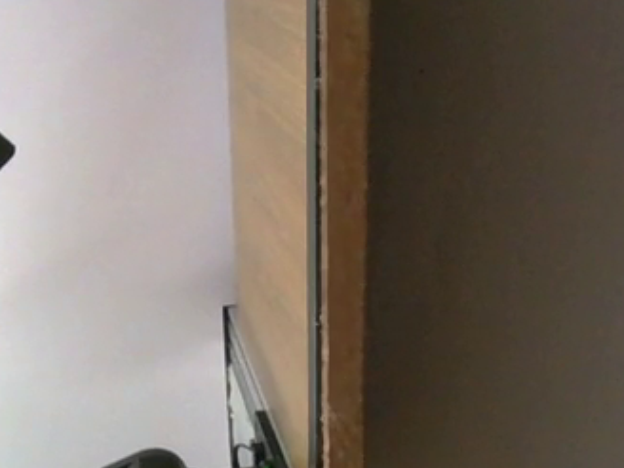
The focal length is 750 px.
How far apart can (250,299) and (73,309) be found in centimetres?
24.4

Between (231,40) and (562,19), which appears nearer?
(562,19)

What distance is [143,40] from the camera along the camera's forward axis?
79.0 centimetres

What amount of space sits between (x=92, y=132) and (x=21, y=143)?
0.071 metres

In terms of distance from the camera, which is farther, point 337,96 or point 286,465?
point 286,465

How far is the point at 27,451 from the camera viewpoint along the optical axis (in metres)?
0.893

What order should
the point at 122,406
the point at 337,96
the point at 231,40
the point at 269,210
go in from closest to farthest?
the point at 337,96
the point at 269,210
the point at 231,40
the point at 122,406

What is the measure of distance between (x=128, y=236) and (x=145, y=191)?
5.7cm

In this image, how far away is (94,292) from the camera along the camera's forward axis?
0.860m

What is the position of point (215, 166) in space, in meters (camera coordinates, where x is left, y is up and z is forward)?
(0.106, 0.074, 0.849)

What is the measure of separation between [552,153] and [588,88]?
0.024 meters

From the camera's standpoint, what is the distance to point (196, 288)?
89.0 cm

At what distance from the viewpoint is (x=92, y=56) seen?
78.2 centimetres

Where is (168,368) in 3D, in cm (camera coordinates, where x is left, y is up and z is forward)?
(17.7, -16.6, 91.3)

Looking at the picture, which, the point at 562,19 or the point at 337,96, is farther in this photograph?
the point at 562,19

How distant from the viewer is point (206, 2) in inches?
31.20

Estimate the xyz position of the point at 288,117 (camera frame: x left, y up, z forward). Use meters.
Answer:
(0.016, 0.078, 0.515)

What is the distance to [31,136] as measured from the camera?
2.592 ft

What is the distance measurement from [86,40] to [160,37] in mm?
73

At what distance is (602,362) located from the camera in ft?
0.632

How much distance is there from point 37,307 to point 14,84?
244 mm

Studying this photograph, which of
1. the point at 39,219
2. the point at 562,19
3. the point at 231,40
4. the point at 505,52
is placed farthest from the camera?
the point at 39,219

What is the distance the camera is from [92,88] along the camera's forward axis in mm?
792
